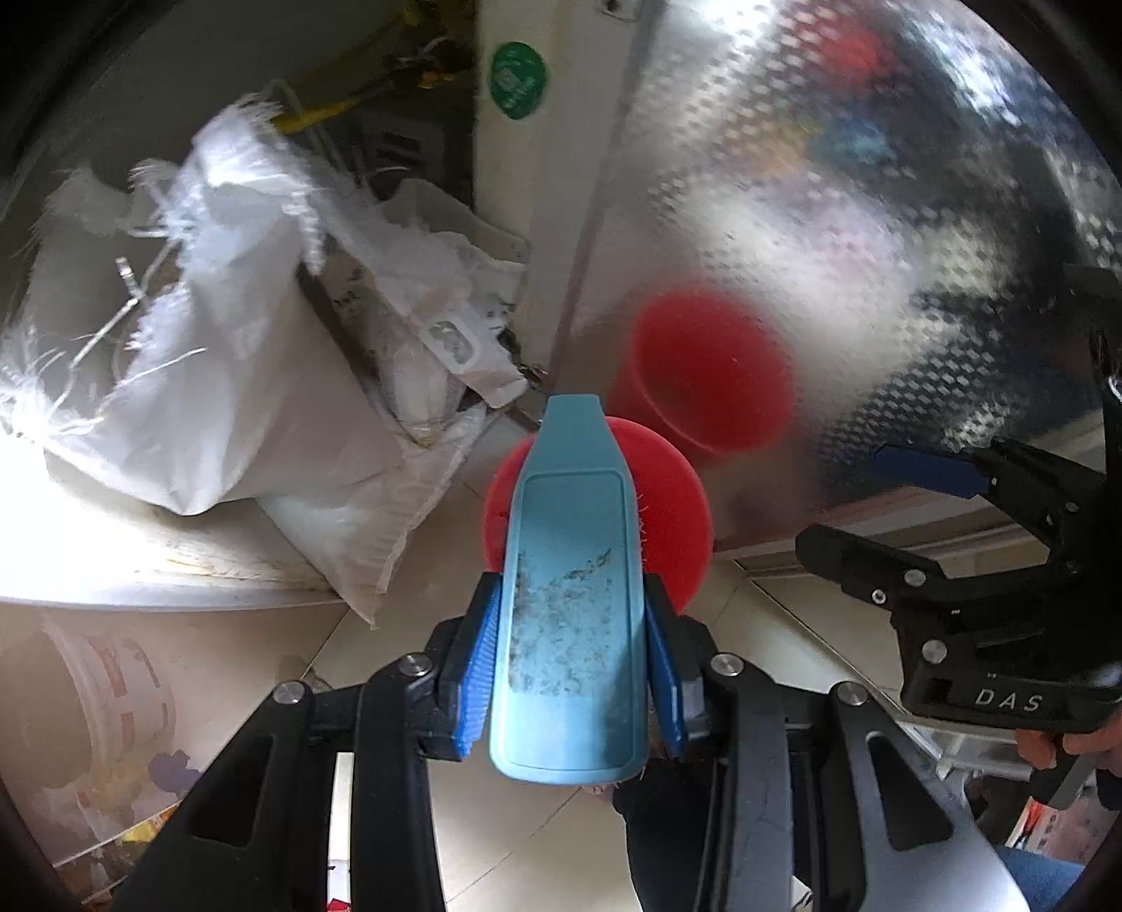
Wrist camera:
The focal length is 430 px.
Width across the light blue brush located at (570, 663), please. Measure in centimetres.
3.2
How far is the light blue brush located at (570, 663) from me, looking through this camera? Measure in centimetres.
8.8
